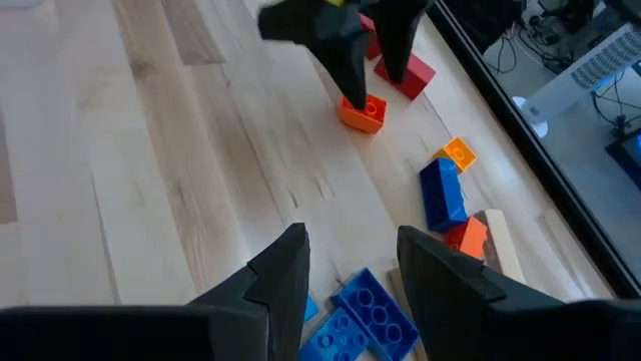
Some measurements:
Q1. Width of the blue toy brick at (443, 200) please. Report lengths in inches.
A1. 1.4 inches

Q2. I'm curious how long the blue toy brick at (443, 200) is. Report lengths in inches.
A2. 2.6 inches

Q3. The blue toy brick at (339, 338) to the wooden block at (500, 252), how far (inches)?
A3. 7.2 inches

